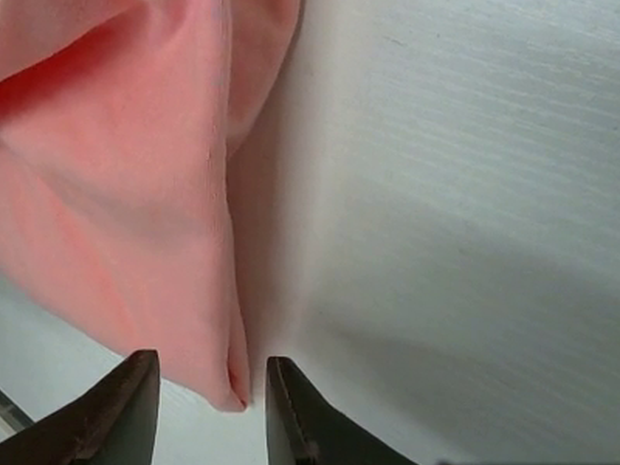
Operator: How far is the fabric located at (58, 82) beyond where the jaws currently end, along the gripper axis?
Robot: 7.0 centimeters
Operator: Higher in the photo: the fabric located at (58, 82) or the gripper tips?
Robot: The fabric located at (58, 82)
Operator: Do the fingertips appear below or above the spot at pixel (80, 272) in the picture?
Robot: Below
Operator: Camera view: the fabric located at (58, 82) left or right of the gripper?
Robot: Left
